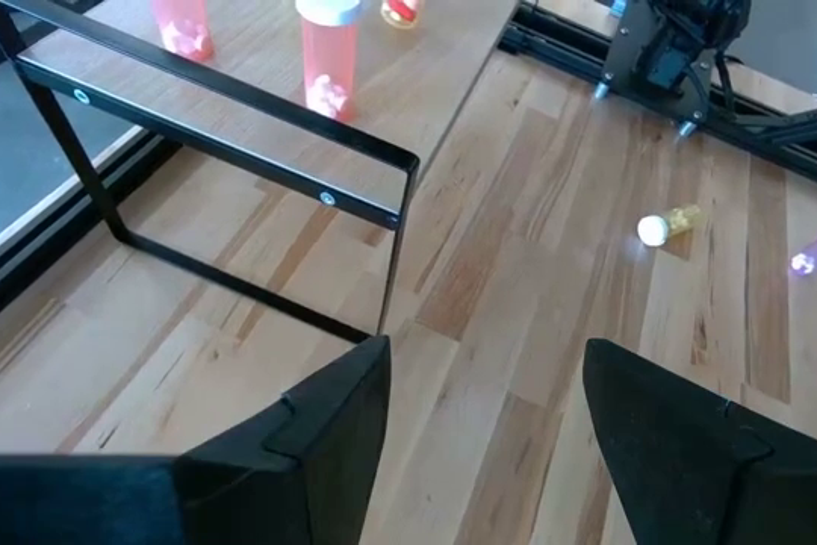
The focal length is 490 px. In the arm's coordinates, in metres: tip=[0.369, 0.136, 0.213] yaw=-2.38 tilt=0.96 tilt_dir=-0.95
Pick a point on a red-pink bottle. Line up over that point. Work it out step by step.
Red-pink bottle: at (330, 47)
Where the gripper would land: (398, 515)
Offset right in the picture ≈ -0.058 m
Offset up in the picture ≈ 0.159 m
Picture right, in the arm's axes = (cos(yaw), sin(yaw)) = (cos(-2.38), sin(-2.38)) = (-0.724, -0.690)
Picture up, in the arm's axes = (-sin(yaw), cos(yaw)) = (0.690, -0.724)
Move = offset right × picture right + offset up × picture up = -0.058 × (-0.724, -0.690) + 0.159 × (0.690, -0.724) = (0.152, -0.075) m
Goal = tip + move = (0.369, 0.136) + (0.152, -0.075) = (0.521, 0.061) m
Distance to move = √(0.152² + (-0.075)²) = 0.169 m
Lined up before moving (within 0.02 m)? 0.169 ≥ 0.02, so no
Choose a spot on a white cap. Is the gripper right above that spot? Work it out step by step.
White cap: at (652, 226)
Where the gripper would land: (398, 515)
Offset right in the picture ≈ 0.213 m
Offset up in the picture ≈ 0.238 m
Picture right, in the arm's axes = (cos(yaw), sin(yaw)) = (cos(-2.38), sin(-2.38)) = (-0.724, -0.690)
Picture up, in the arm's axes = (-sin(yaw), cos(yaw)) = (0.690, -0.724)
Move = offset right × picture right + offset up × picture up = 0.213 × (-0.724, -0.690) + 0.238 × (0.690, -0.724) = (0.010, -0.319) m
Goal = tip + move = (0.369, 0.136) + (0.010, -0.319) = (0.379, -0.183) m
Distance to move = √(0.010² + (-0.319)²) = 0.319 m
Lined up (within 0.02 m)? 0.319 ≥ 0.02, so no
